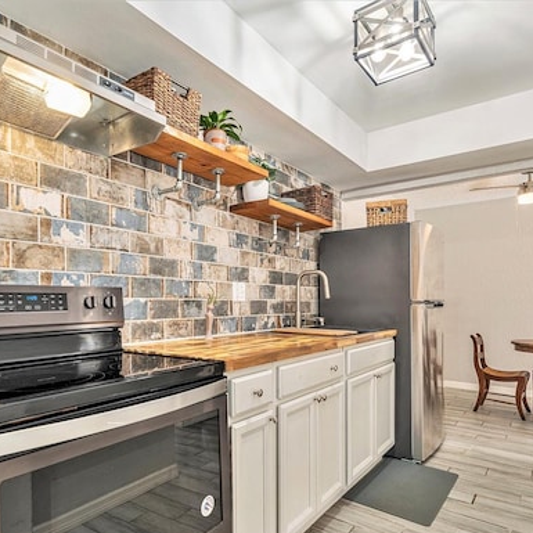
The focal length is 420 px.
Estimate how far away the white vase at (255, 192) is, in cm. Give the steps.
Edge pixels: (241, 190), (269, 190)
True span ≈ 16.0 cm
Span in pixels = 269 − 241 = 28 px
Distance = focal length × true span / span in pixels = 420 × 16.0 / 28 = 240.0 cm
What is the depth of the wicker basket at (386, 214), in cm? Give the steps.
Edge pixels: (365, 214), (407, 210)
True span ≈ 33.5 cm
Span in pixels = √((407 − 365)² + (214 − 210)²) = 42 px
Distance = focal length × true span / span in pixels = 420 × 33.5 / 42 = 335.0 cm
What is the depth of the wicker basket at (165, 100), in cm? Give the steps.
Edge pixels: (126, 81), (199, 124)
True span ≈ 34.3 cm
Span in pixels = √((199 − 126)² + (124 − 81)²) = 85 px
Distance = focal length × true span / span in pixels = 420 × 34.3 / 85 = 169.5 cm
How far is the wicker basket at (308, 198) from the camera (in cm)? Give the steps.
Edge pixels: (281, 194), (333, 215)
True span ≈ 38.8 cm
Span in pixels = √((333 − 281)² + (215 − 194)²) = 56 px
Distance = focal length × true span / span in pixels = 420 × 38.8 / 56 = 291.0 cm
